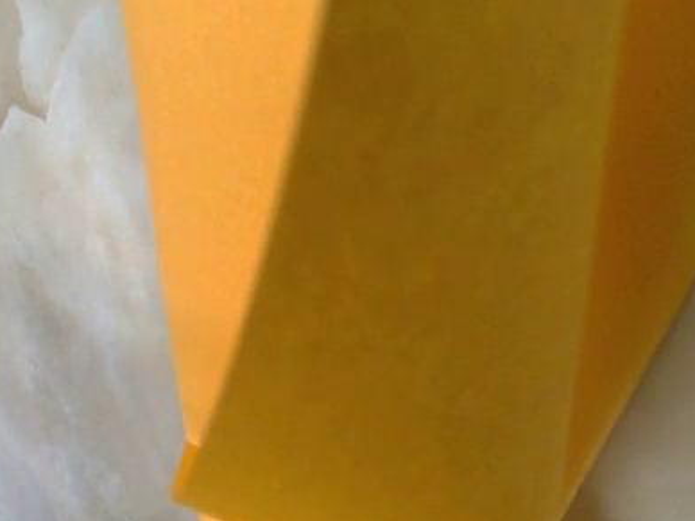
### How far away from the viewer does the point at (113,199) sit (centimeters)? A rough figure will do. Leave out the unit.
11

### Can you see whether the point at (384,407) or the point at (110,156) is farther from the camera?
point at (110,156)

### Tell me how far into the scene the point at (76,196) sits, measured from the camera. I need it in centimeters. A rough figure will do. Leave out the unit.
12

